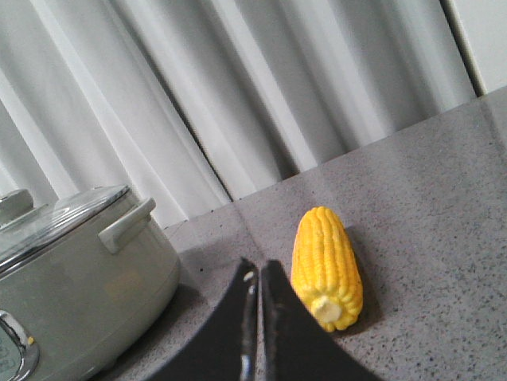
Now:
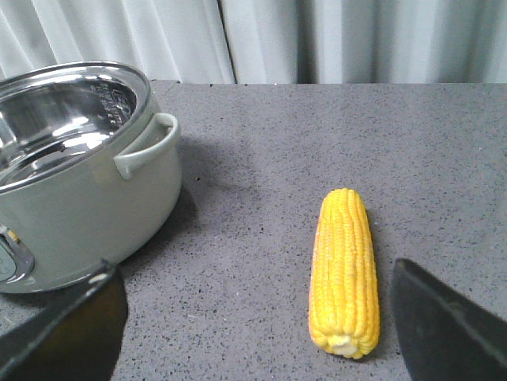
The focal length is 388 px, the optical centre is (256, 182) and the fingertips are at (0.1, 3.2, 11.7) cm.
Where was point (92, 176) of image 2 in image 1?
[79, 252]
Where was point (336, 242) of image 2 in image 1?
[305, 236]
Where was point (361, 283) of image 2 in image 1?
[329, 250]
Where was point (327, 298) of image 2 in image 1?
[299, 271]
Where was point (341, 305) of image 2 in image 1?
[310, 269]
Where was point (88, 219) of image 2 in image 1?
[83, 297]
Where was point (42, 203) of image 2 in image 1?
[38, 284]
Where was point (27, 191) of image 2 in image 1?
[21, 274]
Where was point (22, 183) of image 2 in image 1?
[16, 266]
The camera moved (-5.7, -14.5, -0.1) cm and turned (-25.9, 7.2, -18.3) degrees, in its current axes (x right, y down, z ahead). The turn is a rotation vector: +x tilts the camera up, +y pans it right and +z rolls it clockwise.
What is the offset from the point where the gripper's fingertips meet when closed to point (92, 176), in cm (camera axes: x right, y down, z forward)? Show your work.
Match in image 1: (79, 252)
Lens distortion: small
Corrected for the turn = (79, 252) rotated by (25.9, -7.2, 18.3) degrees = (19, -3)
Disparity in y = -3 - 176 = -179 px
Pixels from centre = -3 - 182 = -185 px
Depth = (focal length * move down - pixels from centre * move ahead) / disparity = (388 * (-14.5) - (-185) * (-0.1)) / (-179) = (-5626 - 18.5) / (-179) = -5644.5 / (-179) = 31.5 cm
Right of the camera ~ -13.2 cm
Down from the camera ~ -0.5 cm
Offset = (right, down, depth) - fingertips = (-13.2, -0.5, 31.5) - (0.1, 3.2, 11.7) = (-13.3, -3.7, 19.8) cm
Between the fingers? no
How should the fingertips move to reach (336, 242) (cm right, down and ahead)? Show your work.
Match in image 1: (305, 236)
Lens distortion: small
Corrected for the turn = (305, 236) rotated by (25.9, -7.2, 18.3) degrees = (266, 65)
Disparity in y = 65 - 242 = -177 px
Pixels from centre = 65 - 182 = -117 px
Depth = (focal length * move down - pixels from centre * move ahead) / disparity = (388 * (-14.5) - (-117) * (-0.1)) / (-177) = (-5626 - 11.7) / (-177) = -5637.7 / (-177) = 31.9 cm
Right of the camera = (x - centre x) * depth / focal length = (336 - 256) * 31.9 / 388 = 6.6 cm
Down from the camera = (y - centre y) * depth / focal length = (242 - 182) * 31.9 / 388 = 4.9 cm
Offset = (right, down, depth) - fingertips = (6.6, 4.9, 31.9) - (0.1, 3.2, 11.7) = (6.5, 1.7, 20.2) cm
Between the fingers? no
